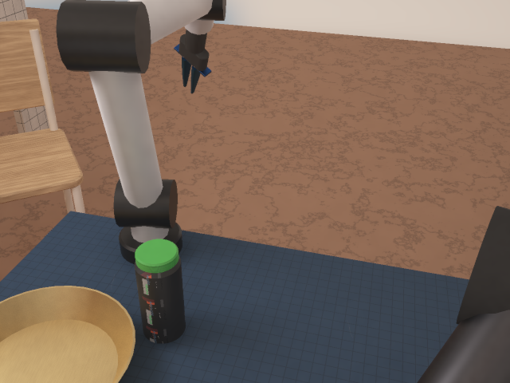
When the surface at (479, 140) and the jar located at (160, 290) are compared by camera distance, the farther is the surface at (479, 140).
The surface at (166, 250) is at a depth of sixty-seven centimetres.
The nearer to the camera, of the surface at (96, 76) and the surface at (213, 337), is the surface at (96, 76).
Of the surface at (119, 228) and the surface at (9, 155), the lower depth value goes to the surface at (119, 228).
